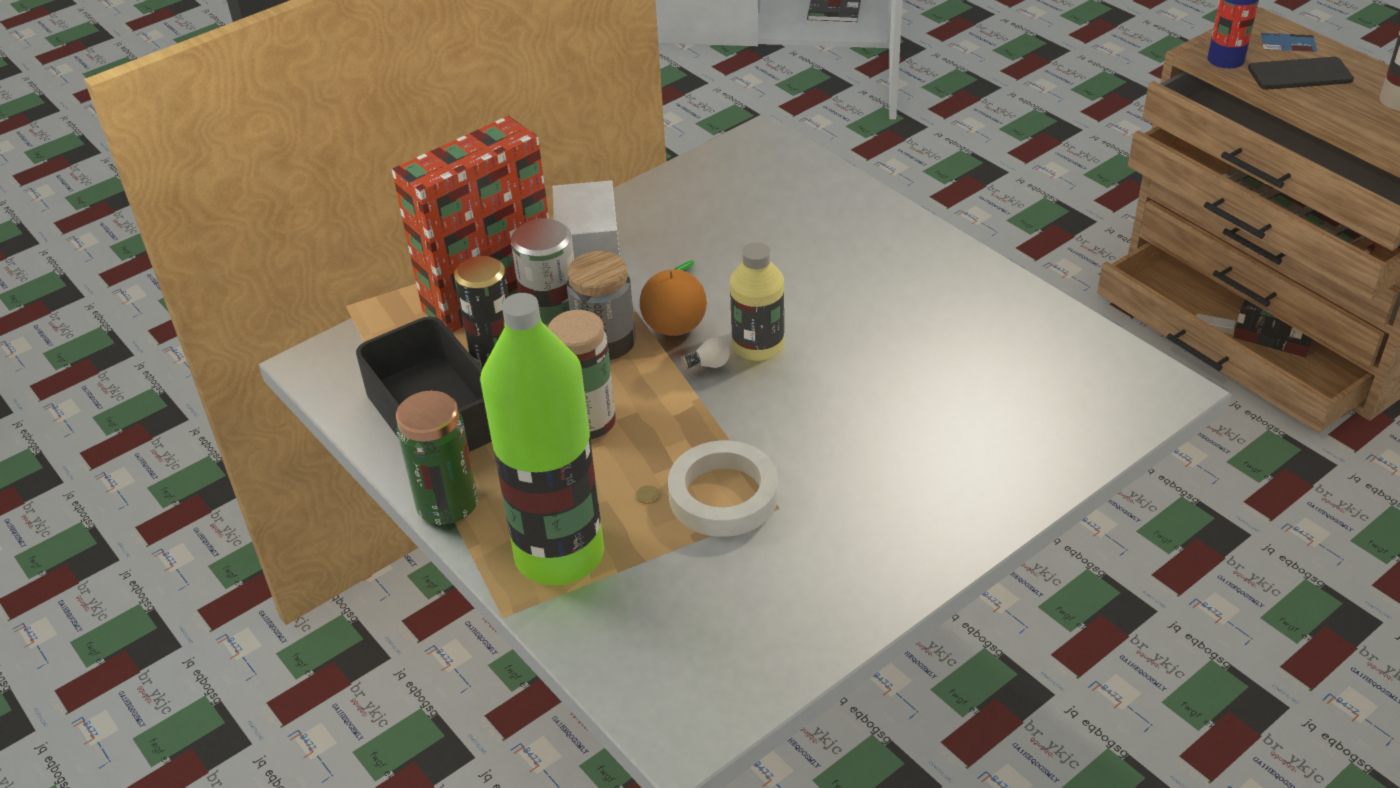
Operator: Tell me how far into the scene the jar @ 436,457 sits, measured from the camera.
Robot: Along the camera's viewing axis, the jar @ 436,457 is 1.44m out.
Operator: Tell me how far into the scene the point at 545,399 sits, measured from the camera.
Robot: Along the camera's viewing axis, the point at 545,399 is 1.29m out.
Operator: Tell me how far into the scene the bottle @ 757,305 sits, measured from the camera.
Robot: Along the camera's viewing axis, the bottle @ 757,305 is 1.62m out.
